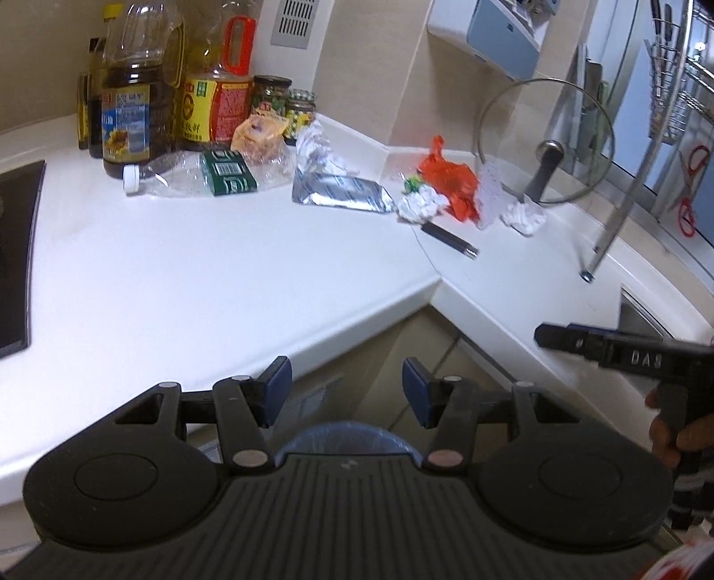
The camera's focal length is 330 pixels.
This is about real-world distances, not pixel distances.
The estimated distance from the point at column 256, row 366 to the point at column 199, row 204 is 22.8 centimeters.
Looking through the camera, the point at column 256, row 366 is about 21.3 centimeters away.
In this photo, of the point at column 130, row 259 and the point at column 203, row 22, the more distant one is the point at column 203, row 22.
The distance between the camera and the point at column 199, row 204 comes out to 35.0 centimeters.
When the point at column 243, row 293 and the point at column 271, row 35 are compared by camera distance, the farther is the point at column 271, row 35.
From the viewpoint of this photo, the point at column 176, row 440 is 6.1 centimeters away.
